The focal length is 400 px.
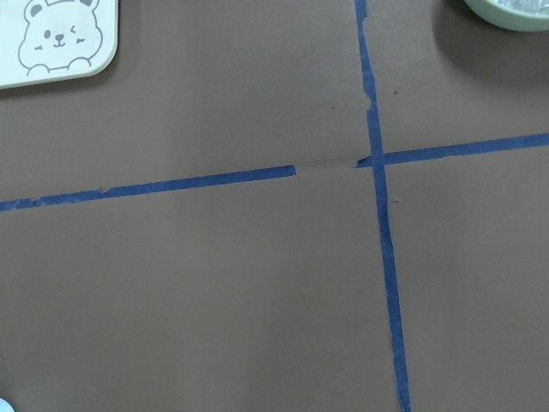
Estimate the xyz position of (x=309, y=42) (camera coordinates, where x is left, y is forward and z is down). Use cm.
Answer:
(-3.1, 36.7, -15.0)

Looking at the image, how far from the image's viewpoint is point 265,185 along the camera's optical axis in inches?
14.17

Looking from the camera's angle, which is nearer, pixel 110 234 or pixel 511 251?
pixel 511 251

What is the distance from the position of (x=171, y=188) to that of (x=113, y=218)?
0.066m

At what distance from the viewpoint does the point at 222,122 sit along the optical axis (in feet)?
1.230

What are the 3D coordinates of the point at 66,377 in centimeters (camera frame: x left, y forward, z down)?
(20.0, 37.8, 16.5)

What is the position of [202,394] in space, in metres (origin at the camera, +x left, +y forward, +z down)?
(0.065, 0.351, 0.168)

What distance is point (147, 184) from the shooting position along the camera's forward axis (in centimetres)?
38.3

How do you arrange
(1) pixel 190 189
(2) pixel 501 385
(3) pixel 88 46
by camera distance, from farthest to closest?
(3) pixel 88 46
(1) pixel 190 189
(2) pixel 501 385

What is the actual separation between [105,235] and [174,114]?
135mm

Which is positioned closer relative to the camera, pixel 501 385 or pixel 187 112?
pixel 501 385

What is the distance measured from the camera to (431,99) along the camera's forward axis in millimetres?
339

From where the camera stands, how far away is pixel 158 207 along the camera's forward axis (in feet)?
1.241

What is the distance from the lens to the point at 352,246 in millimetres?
339

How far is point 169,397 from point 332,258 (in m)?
0.193

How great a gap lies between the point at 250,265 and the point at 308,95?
0.162 metres

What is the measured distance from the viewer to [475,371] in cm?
31.0

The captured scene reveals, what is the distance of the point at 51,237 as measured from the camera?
0.397 metres

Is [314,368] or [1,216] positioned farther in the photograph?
[1,216]

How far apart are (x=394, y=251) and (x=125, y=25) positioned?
0.346m

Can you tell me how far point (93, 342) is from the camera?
0.376m

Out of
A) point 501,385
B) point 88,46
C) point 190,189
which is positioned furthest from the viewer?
point 88,46

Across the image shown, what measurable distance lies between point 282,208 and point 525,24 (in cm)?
23.2
